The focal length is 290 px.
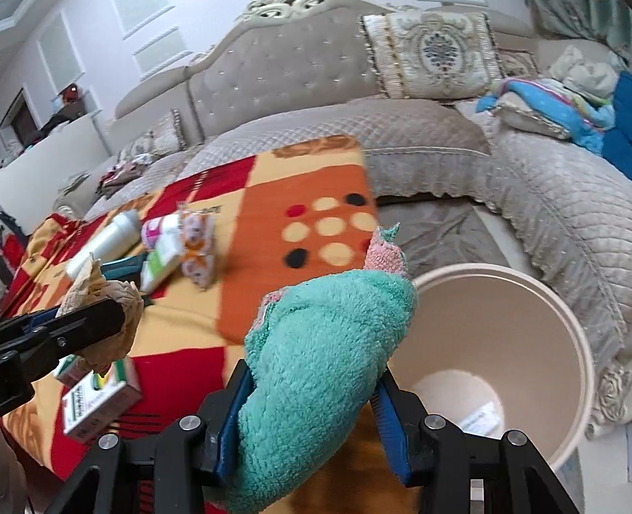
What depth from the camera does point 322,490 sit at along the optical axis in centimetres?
12.9

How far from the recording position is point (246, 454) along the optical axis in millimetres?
67

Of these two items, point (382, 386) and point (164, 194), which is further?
point (164, 194)

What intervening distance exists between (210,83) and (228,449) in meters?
1.888

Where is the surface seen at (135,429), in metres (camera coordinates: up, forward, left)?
(-0.147, 0.183, 0.161)

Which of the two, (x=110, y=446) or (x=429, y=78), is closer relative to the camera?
(x=110, y=446)

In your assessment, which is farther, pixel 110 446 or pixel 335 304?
pixel 335 304

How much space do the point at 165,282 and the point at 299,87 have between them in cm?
144.2

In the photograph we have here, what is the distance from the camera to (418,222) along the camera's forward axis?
1096mm

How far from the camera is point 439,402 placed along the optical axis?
0.404 meters

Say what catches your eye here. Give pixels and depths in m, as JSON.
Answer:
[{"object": "fluffy teal cloth", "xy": [322, 364], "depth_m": 0.079}, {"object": "wad", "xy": [132, 318], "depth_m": 0.127}, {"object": "round beige bin", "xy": [503, 350], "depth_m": 0.350}]

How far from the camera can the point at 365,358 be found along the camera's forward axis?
8.4 cm

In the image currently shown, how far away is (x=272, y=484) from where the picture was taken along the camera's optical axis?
0.063 metres

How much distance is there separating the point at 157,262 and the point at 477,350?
0.485 meters

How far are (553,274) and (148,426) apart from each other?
90.9 cm

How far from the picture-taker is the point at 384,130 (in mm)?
1001

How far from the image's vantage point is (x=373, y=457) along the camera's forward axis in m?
0.140

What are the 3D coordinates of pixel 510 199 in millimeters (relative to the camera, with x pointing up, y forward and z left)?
(232, 853, -699)
